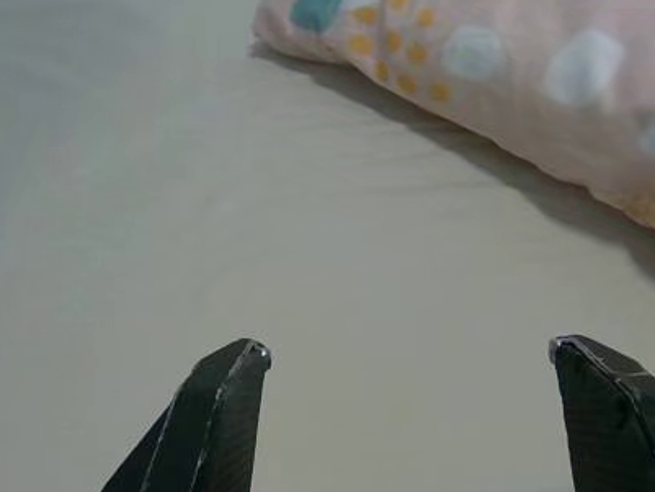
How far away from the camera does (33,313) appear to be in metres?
0.454

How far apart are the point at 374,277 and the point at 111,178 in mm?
232

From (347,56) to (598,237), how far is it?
0.219 metres

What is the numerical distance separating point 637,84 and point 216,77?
359 mm

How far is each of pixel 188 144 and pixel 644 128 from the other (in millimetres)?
335

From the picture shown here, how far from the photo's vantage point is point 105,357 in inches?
16.61

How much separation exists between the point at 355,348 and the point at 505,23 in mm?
211

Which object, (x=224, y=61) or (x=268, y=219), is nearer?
(x=268, y=219)

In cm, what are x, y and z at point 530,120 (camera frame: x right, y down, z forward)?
(11.9, -7.4, 38.7)

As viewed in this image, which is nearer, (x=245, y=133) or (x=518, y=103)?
(x=518, y=103)

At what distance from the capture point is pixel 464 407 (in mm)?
363

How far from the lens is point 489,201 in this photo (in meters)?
0.441

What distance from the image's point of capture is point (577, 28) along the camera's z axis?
1.190ft

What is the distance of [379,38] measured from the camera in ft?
1.512

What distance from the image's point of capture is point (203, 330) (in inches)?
16.53

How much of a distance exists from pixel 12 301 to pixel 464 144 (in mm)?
333

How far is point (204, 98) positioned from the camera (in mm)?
566

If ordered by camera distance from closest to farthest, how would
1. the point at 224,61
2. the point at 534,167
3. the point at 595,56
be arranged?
the point at 595,56 → the point at 534,167 → the point at 224,61

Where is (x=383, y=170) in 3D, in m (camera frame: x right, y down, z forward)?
(0.039, -0.053, 0.473)

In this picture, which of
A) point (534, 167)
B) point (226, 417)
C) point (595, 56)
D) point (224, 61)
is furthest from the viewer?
point (224, 61)

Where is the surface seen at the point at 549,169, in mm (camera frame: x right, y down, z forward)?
(136, -47, 401)

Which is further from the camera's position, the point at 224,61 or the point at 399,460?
the point at 224,61

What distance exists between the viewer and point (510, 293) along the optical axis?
1.306 ft
